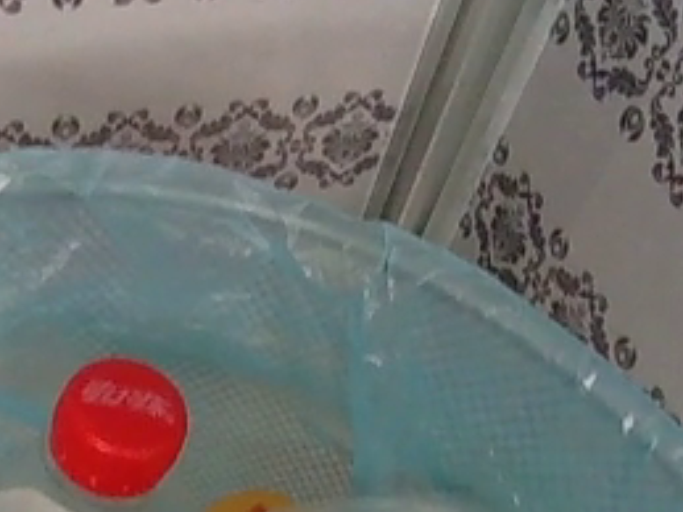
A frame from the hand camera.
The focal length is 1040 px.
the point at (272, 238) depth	9 inches
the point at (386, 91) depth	21 inches
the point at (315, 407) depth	10 inches
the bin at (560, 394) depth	9 inches
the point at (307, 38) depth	19 inches
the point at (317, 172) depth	22 inches
